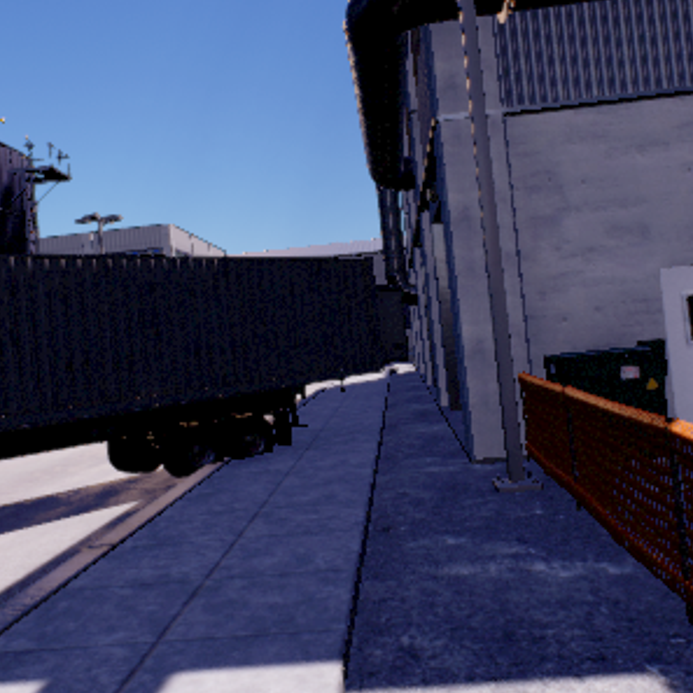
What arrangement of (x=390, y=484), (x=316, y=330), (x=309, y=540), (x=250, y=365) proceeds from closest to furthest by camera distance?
1. (x=309, y=540)
2. (x=390, y=484)
3. (x=250, y=365)
4. (x=316, y=330)

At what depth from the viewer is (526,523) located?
749 cm

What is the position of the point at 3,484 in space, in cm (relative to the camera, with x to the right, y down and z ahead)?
(-662, 264, 1441)

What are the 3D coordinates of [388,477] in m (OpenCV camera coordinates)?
(0.59, 1.84, 10.65)

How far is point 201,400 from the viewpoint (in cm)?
1257

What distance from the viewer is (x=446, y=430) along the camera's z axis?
1508 centimetres

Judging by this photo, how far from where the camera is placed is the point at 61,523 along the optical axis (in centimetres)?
1021

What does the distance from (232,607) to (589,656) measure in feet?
8.04

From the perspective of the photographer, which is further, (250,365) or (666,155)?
(250,365)

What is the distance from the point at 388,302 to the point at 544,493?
15.9m

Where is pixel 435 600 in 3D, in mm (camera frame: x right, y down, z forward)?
(652, 1874, 5607)

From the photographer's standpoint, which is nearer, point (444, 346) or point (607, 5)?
point (607, 5)

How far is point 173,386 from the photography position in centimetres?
1212

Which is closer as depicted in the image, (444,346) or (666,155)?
(666,155)

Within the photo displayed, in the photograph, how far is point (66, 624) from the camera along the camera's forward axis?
543 cm

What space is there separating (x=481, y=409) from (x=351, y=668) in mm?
6706

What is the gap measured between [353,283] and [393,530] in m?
8.22

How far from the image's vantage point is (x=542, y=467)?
9.40m

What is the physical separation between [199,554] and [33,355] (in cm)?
501

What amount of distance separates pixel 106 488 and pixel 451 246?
7.06 m

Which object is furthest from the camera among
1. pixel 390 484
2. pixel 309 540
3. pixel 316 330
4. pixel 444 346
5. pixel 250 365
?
pixel 444 346

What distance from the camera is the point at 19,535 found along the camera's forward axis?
974 centimetres

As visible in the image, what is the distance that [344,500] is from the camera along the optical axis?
8.70 m
